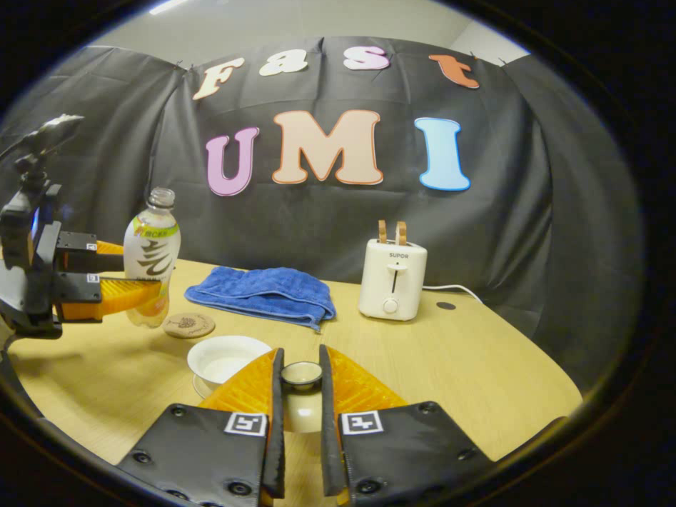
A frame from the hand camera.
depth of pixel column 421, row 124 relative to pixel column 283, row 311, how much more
Estimated 8.8 inches.
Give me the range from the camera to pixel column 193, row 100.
30.6 inches, roughly.
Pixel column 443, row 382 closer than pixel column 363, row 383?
No.
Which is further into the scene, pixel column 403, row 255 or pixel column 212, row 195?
Pixel column 212, row 195 is deeper.
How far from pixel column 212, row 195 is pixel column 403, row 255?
Around 31.8 inches.
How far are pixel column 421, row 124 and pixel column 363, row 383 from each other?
They're about 33.2 inches apart.
